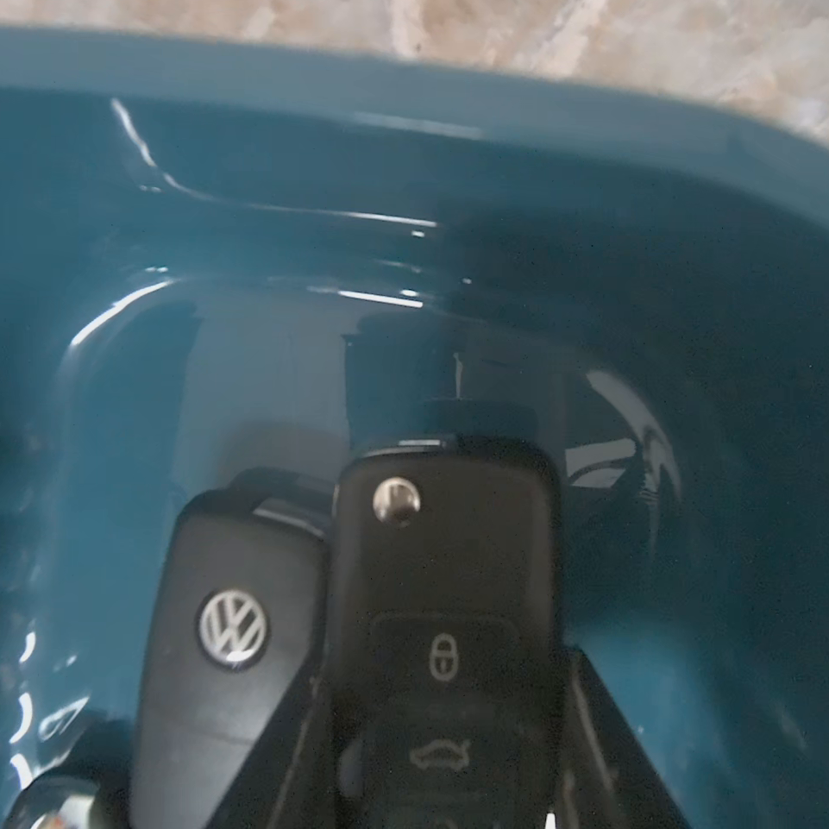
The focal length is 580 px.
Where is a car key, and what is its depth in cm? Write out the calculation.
Position in the image: (444, 618)
Opposite edges: (327, 633), (560, 633)
Size in pixels = 560 - 327 = 233 px
Real size ≈ 3.5 cm
Depth = focal length × real size / size in pixels = 580 × 3.5 / 233 = 8.7 cm
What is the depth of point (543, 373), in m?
0.114
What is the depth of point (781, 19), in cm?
11.0
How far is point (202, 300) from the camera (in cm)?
11.6
